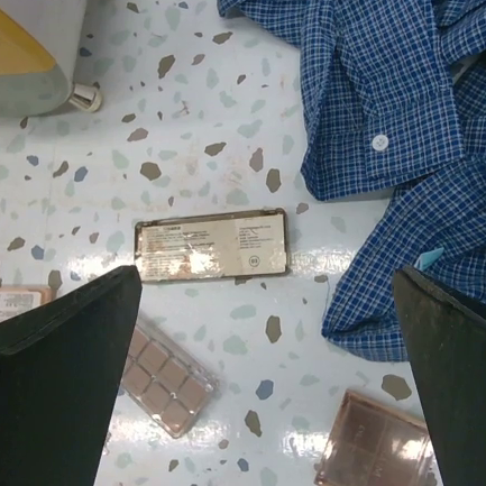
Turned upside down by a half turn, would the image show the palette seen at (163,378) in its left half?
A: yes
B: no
B: no
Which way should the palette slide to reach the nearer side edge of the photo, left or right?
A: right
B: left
B: left
